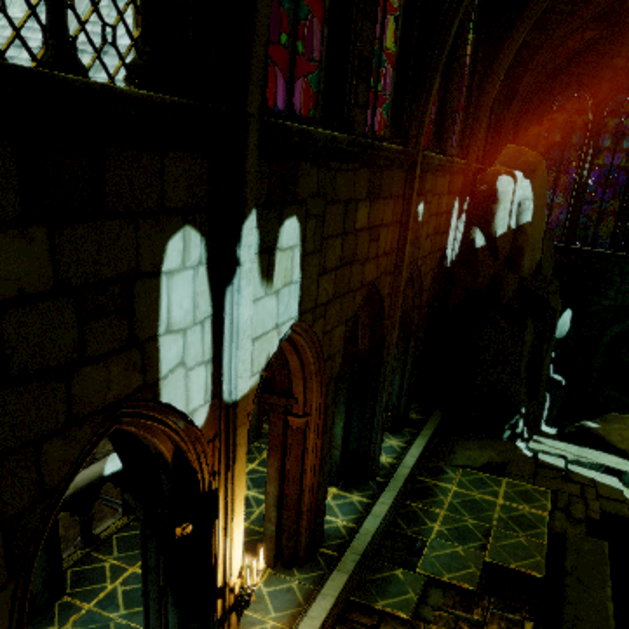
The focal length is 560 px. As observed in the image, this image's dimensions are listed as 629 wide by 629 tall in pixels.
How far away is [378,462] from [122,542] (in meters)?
5.48

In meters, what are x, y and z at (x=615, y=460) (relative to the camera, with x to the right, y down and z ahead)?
(8.41, 4.09, 14.39)

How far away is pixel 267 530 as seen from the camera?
925 centimetres

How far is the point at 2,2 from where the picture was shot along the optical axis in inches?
140

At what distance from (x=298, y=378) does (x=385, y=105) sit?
195 inches

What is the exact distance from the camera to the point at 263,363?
21.7 feet

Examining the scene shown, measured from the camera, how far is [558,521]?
1175cm

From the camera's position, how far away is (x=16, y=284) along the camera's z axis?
3543 millimetres

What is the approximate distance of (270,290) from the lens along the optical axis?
21.2 feet

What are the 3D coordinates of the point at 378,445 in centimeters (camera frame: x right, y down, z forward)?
(147, 295, 1207)

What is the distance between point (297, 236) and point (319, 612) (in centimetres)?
577

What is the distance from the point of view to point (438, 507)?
11.9 metres

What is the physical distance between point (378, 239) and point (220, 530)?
219 inches

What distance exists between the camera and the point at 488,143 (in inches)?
724

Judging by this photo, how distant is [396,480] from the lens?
1216cm

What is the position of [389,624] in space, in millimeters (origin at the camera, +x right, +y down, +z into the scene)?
(1253, 5151, 8651)

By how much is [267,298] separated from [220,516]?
8.27 ft
